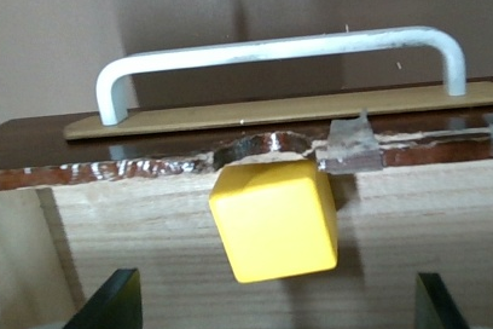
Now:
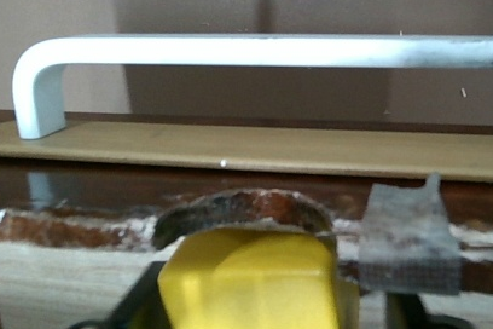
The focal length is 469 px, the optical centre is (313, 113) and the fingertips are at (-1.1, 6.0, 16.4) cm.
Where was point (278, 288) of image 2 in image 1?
[284, 190]
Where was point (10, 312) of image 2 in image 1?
[84, 264]
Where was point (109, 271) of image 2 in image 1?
[157, 220]
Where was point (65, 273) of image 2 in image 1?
[125, 227]
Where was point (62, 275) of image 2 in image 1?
[122, 228]
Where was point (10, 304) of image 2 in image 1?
[83, 257]
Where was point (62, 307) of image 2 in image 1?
[123, 254]
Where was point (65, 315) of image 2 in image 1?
[126, 259]
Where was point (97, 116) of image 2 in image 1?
[145, 108]
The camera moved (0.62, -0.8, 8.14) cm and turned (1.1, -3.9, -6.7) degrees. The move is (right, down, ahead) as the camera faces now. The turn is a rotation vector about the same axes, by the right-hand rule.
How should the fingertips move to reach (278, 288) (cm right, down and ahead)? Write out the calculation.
In image 1: (284, 190)
Lens distortion: small
Without the rotation = (284, 190) rotated by (-1.1, 3.9, 6.7) degrees = (307, 197)
Shift in y = 197 − 288 = -91 px
Pixels from centre = 197 − 113 = 84 px
Depth = (focal length × move down − pixels from centre × move ahead) / shift = (469 × (-0.8) − 84 × 8.14) / (-91) = (-375.2 − 683.76) / (-91) = -1058.96 / (-91) = 11.6 cm
Right of the camera = (x − centre x) × depth / focal length = (278 − 313) × 11.6 / 469 = -0.9 cm
Down from the camera = (y − centre y) × depth / focal length = (288 − 113) × 11.6 / 469 = 4.3 cm
Offset = (right, down, depth) − fingertips = (-0.9, 4.3, 11.6) − (-1.1, 6.0, 16.4) = (0.2, -1.7, -4.8) cm
Would closing now pinch that exact spot? no
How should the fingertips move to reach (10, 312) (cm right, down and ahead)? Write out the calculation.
In image 1: (84, 264)
Lens distortion: small
Without the rotation = (84, 264) rotated by (-1.1, 3.9, 6.7) degrees = (105, 244)
Shift in x = 105 − 10 = 95 px
Pixels from centre = 105 − 313 = -208 px
Depth = (focal length × move right − pixels from centre × move ahead) / shift = (469 × 0.62 − (-208) × 8.14) / 95 = (290.78 − (-1693.12)) / 95 = 1983.9 / 95 = 20.9 cm
Right of the camera ≈ -13.7 cm
Down from the camera ≈ 9.0 cm
Offset = (right, down, depth) − fingertips = (-13.7, 9.0, 20.9) − (-1.1, 6.0, 16.4) = (-12.6, 3.0, 4.5) cm
Would closing now pinch that exact spot? no
